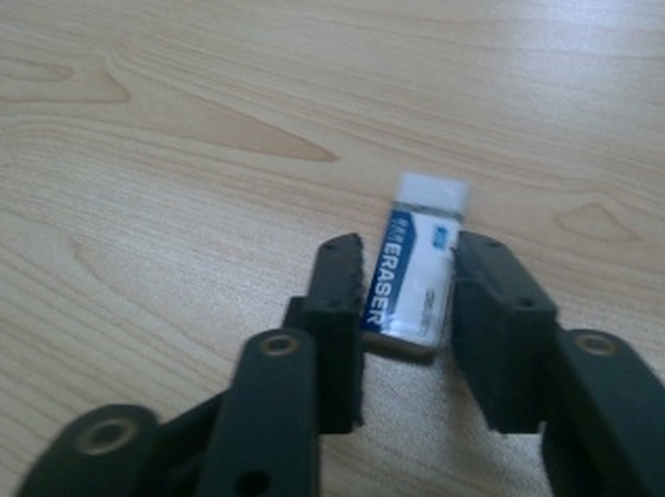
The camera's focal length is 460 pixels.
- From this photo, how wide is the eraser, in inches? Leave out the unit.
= 0.6
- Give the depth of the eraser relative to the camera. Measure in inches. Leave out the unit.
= 3.6
